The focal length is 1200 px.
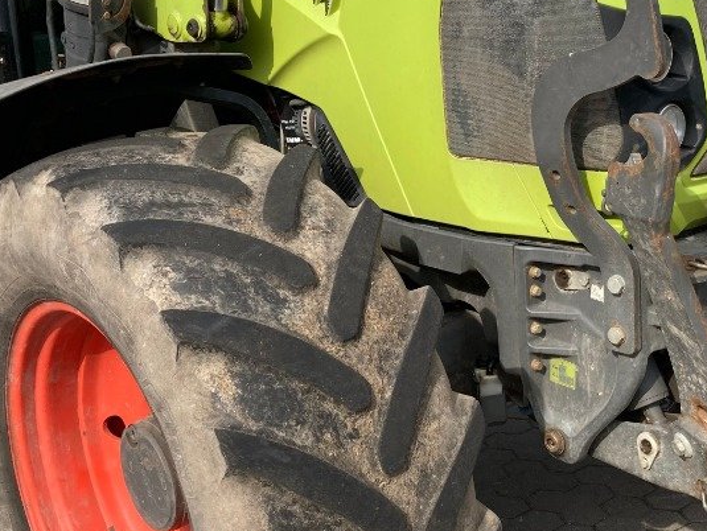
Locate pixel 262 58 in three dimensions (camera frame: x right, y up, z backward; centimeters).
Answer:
(-21, 48, -278)

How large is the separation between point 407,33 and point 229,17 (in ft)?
1.44

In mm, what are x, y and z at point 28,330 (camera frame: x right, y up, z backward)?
(-654, -131, -2466)

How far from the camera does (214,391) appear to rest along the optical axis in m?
1.92

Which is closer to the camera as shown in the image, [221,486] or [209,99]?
[221,486]

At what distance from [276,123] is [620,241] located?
0.93 meters

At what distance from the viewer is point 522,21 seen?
7.58 feet

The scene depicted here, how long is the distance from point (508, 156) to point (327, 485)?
0.81m

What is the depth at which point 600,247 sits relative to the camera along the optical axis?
224 centimetres

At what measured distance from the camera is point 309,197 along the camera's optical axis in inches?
85.1

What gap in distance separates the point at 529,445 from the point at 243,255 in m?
1.92

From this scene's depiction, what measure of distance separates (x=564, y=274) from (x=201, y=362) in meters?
0.79

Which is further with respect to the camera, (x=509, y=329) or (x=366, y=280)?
(x=509, y=329)

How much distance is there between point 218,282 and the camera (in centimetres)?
201

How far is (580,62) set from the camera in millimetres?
2157

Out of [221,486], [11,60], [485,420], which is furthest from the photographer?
[11,60]

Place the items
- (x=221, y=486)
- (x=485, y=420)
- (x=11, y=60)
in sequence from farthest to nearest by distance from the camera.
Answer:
(x=11, y=60)
(x=485, y=420)
(x=221, y=486)

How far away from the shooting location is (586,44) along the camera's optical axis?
2.25 metres

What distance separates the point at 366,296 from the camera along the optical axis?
2.05m

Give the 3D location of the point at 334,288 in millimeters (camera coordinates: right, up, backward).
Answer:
(-31, -38, -2025)

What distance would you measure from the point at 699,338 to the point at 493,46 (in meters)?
0.69

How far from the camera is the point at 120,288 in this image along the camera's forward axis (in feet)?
6.73
